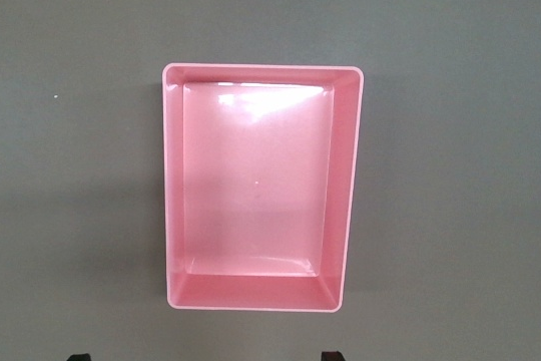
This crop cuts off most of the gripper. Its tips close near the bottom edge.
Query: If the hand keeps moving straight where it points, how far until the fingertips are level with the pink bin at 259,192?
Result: Approximately 44.0 cm
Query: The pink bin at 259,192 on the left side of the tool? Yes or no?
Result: No
